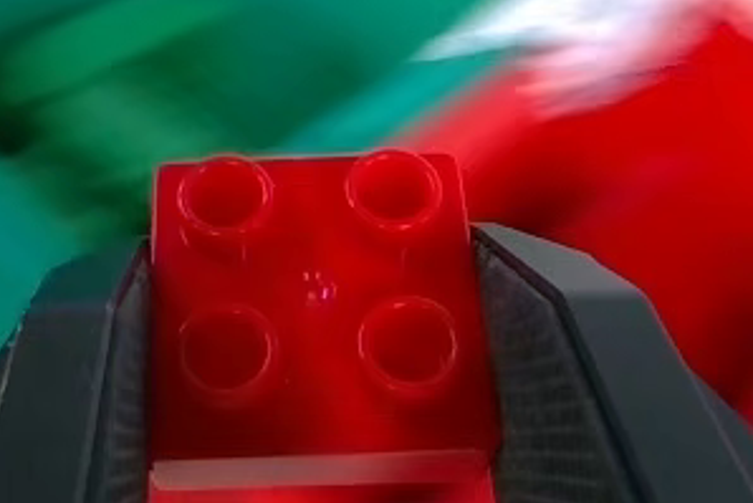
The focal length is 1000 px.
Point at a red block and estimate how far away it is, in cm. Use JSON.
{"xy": [314, 294], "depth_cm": 9.1}
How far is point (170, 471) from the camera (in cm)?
8.8
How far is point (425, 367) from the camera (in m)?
0.088
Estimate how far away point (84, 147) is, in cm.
22.4
